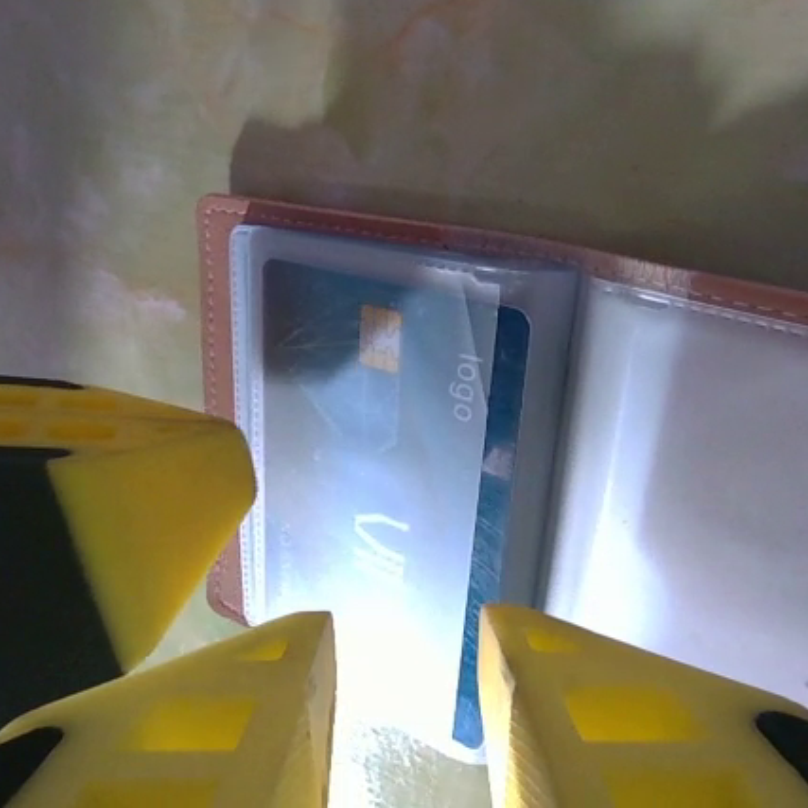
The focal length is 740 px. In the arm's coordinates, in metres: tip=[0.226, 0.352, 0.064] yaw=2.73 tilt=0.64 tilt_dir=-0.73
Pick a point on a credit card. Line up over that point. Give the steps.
Credit card: pixel (388, 449)
Spot straight below the gripper: (525, 536)
Gap right in the picture ≈ -0.026 m
Gap up in the picture ≈ 0.010 m
Picture right, in the arm's axes = (cos(yaw), sin(yaw)) = (cos(2.73), sin(2.73)) = (-0.916, 0.400)
Picture up, in the arm's axes = (-sin(yaw), cos(yaw)) = (-0.400, -0.916)
Move = gap right × picture right + gap up × picture up = -0.026 × (-0.916, 0.400) + 0.010 × (-0.400, -0.916) = (0.020, -0.020) m
New position = tip + move = (0.226, 0.352) + (0.020, -0.020) = (0.246, 0.332) m
Distance to move = √(0.020² + (-0.020)²) = 0.028 m
Lined up before moving (within 0.02 m)? 0.028 ≥ 0.02, so no
